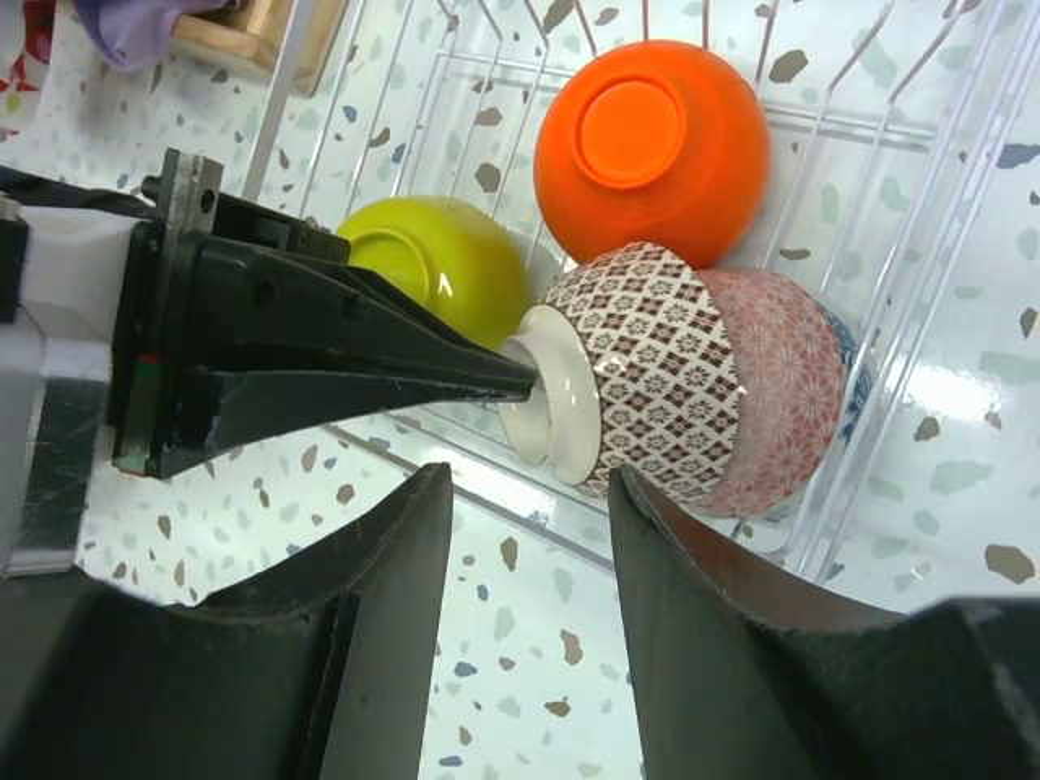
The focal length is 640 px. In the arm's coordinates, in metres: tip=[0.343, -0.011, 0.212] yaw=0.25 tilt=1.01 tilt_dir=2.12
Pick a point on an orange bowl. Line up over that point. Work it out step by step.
Orange bowl: pixel (650, 147)
Going straight down, the gripper lands at: (694, 458)
Offset right in the picture ~ 0.002 m
Offset up in the picture ~ 0.129 m
Picture right, in the arm's axes = (cos(yaw), sin(yaw)) = (cos(0.25), sin(0.25)) = (0.969, 0.247)
Picture up, in the arm's axes = (-sin(yaw), cos(yaw)) = (-0.247, 0.969)
Move = offset right * picture right + offset up * picture up = 0.002 * (0.969, 0.247) + 0.129 * (-0.247, 0.969) = (-0.030, 0.125) m
Goal = tip + move = (0.343, -0.011) + (-0.030, 0.125) = (0.313, 0.114) m
Length of the move = sqrt((-0.030)**2 + 0.125**2) = 0.129 m
Lined up already (within 0.02 m)? 0.129 >= 0.02, so no
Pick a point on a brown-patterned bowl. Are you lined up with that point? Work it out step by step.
Brown-patterned bowl: pixel (650, 374)
Going straight down, the gripper lands at: (694, 458)
Offset right in the picture ~ 0.006 m, ignoring height (the point only appears left of the landing spot because of the viewpoint)
Offset up in the picture ~ 0.033 m
Picture right, in the arm's axes = (cos(yaw), sin(yaw)) = (cos(0.25), sin(0.25)) = (0.969, 0.247)
Picture up, in the arm's axes = (-sin(yaw), cos(yaw)) = (-0.247, 0.969)
Move = offset right * picture right + offset up * picture up = 0.006 * (0.969, 0.247) + 0.033 * (-0.247, 0.969) = (-0.002, 0.033) m
Goal = tip + move = (0.343, -0.011) + (-0.002, 0.033) = (0.341, 0.022) m
Length of the move = sqrt((-0.002)**2 + 0.033**2) = 0.033 m
Lined up (within 0.02 m)? 0.033 >= 0.02, so no
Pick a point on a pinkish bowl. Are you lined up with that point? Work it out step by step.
Pinkish bowl: pixel (780, 390)
Going straight down, the gripper lands at: (694, 458)
Offset right in the picture ~ 0.048 m
Offset up in the picture ~ 0.028 m
Picture right, in the arm's axes = (cos(yaw), sin(yaw)) = (cos(0.25), sin(0.25)) = (0.969, 0.247)
Picture up, in the arm's axes = (-sin(yaw), cos(yaw)) = (-0.247, 0.969)
Move = offset right * picture right + offset up * picture up = 0.048 * (0.969, 0.247) + 0.028 * (-0.247, 0.969) = (0.040, 0.039) m
Goal = tip + move = (0.343, -0.011) + (0.040, 0.039) = (0.383, 0.028) m
Length of the move = sqrt(0.040**2 + 0.039**2) = 0.056 m
Lined up (within 0.02 m)? 0.056 >= 0.02, so no
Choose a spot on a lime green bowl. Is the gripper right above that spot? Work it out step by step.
Lime green bowl: pixel (439, 260)
Going straight down, the gripper lands at: (694, 458)
Offset right in the picture ~ -0.099 m
Offset up in the picture ~ 0.093 m
Picture right, in the arm's axes = (cos(yaw), sin(yaw)) = (cos(0.25), sin(0.25)) = (0.969, 0.247)
Picture up, in the arm's axes = (-sin(yaw), cos(yaw)) = (-0.247, 0.969)
Move = offset right * picture right + offset up * picture up = -0.099 * (0.969, 0.247) + 0.093 * (-0.247, 0.969) = (-0.119, 0.066) m
Goal = tip + move = (0.343, -0.011) + (-0.119, 0.066) = (0.224, 0.055) m
Length of the move = sqrt((-0.119)**2 + 0.066**2) = 0.136 m
Lined up (within 0.02 m)? 0.136 >= 0.02, so no
